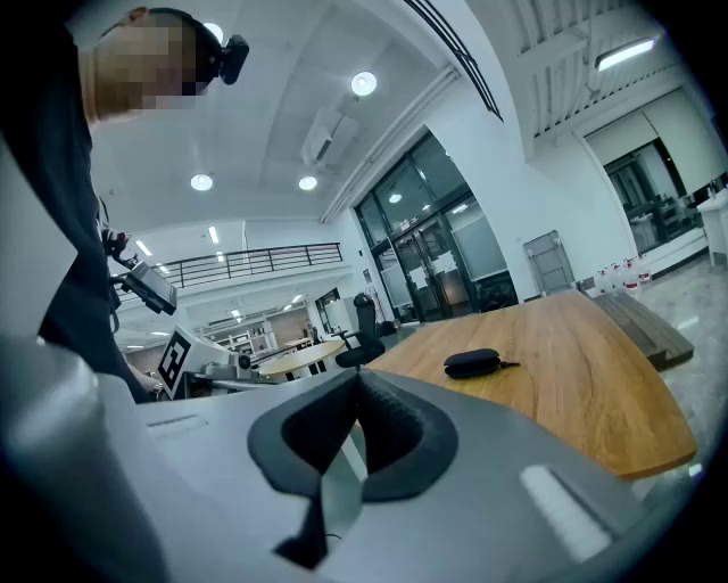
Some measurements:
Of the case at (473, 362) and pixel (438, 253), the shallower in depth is the case at (473, 362).
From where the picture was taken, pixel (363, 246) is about 16.3 feet away.
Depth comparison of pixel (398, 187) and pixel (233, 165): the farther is pixel (398, 187).
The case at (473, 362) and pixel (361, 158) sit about 15.8 feet from each other.
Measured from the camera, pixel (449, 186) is 10.0 feet away.
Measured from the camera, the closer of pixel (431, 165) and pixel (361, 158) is pixel (431, 165).
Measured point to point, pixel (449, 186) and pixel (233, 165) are 15.2 feet apart.
